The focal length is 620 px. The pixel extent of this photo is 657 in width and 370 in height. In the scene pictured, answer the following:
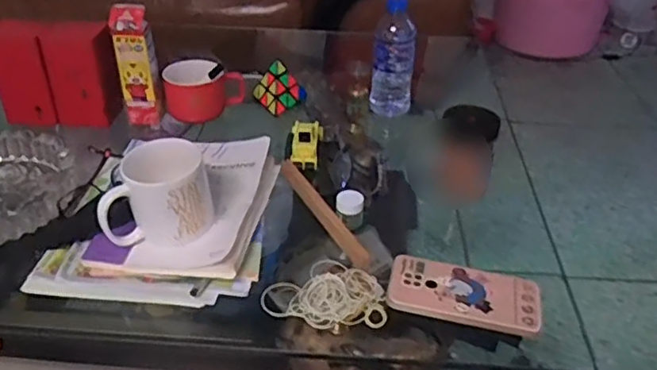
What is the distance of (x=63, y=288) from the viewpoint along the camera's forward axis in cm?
65.6

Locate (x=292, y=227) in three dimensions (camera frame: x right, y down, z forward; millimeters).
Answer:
(-71, 84, 1221)

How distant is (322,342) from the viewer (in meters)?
0.818

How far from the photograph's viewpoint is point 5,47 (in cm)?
91.9

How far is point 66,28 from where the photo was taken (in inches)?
35.62

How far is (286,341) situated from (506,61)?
63.57 inches

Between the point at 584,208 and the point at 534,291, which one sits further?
the point at 584,208

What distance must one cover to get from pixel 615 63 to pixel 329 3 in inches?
52.24

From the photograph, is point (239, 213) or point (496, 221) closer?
point (239, 213)

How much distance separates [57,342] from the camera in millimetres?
1107

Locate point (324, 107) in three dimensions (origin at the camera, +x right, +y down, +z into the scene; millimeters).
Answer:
(-9, -166, 1326)

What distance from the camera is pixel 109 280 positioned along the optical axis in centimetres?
67.7

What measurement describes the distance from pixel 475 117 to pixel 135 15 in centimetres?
50.9

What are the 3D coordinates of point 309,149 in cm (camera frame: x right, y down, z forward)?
(-2.8, -5.0, 87.9)

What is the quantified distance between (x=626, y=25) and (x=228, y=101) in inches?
84.21

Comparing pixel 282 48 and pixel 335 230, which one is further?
pixel 282 48

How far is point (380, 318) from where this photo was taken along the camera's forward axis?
653 millimetres

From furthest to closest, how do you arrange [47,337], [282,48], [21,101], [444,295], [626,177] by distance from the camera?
[282,48] → [626,177] → [47,337] → [21,101] → [444,295]

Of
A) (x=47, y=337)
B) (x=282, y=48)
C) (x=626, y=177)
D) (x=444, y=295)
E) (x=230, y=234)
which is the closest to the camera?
(x=444, y=295)

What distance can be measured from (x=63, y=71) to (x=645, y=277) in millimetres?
1232

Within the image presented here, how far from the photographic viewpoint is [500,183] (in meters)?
1.456

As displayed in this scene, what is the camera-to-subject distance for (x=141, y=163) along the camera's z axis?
705mm
